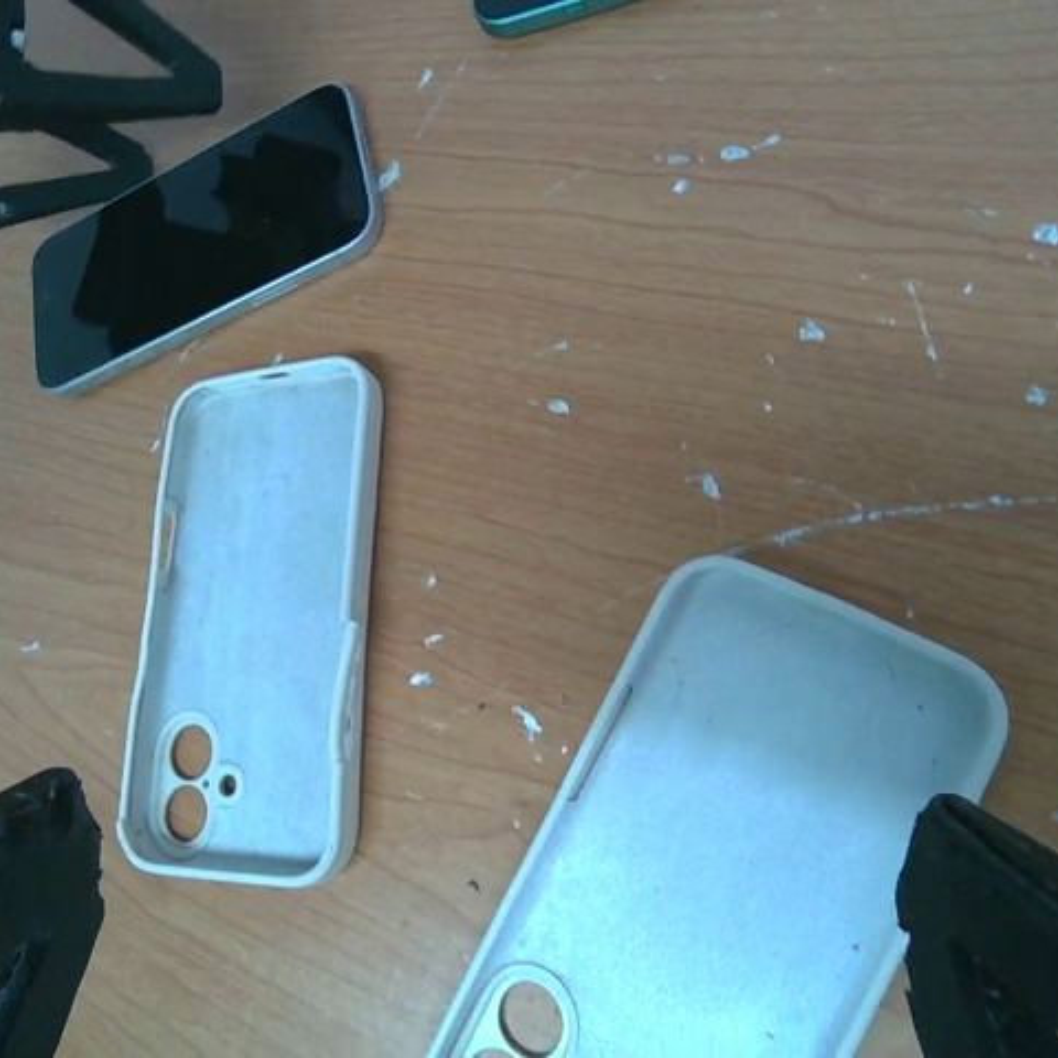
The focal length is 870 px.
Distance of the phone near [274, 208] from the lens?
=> 29.5 cm
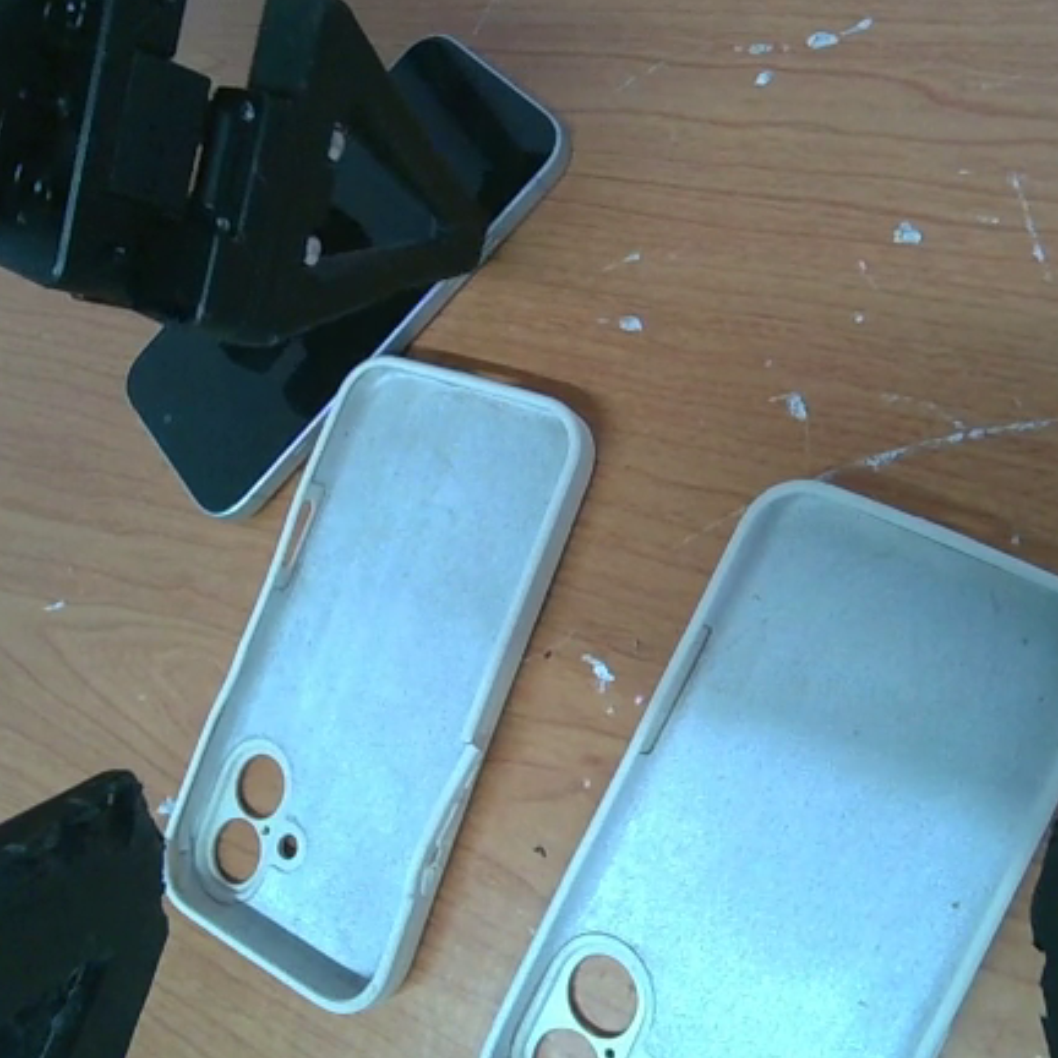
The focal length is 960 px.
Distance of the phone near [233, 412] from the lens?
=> 27.5 cm
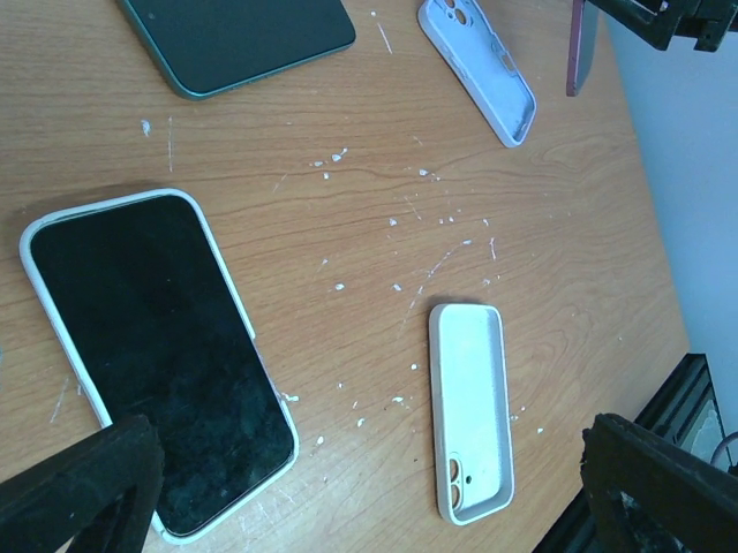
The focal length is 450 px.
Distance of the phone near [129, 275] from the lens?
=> 19.6 cm
